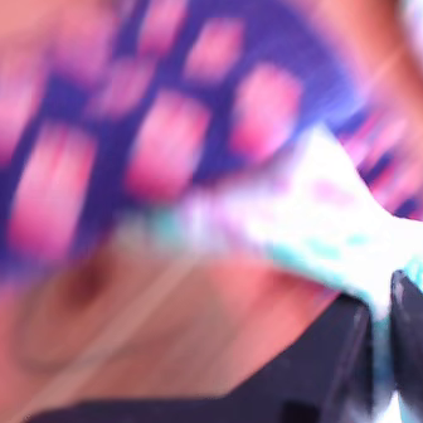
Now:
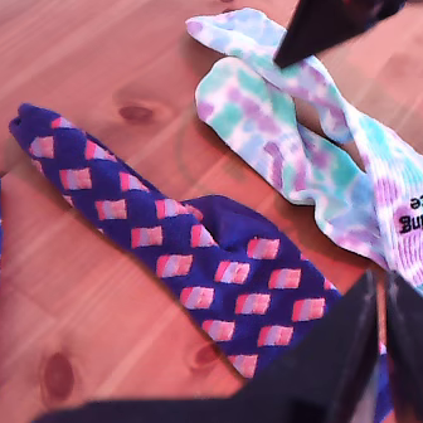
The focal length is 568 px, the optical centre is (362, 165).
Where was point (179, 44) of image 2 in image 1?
out of view
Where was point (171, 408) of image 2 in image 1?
on the gripper
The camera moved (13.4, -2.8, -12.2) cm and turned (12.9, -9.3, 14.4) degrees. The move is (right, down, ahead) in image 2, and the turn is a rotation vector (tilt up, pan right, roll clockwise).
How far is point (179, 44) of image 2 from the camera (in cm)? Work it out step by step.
Same point in image 1: out of view, so can't triangulate
Estimated depth ≈ 47.5 cm
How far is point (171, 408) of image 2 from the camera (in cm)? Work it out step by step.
Same point in image 1: it moves with the camera, so can't triangulate
Estimated depth ≈ 5.8 cm
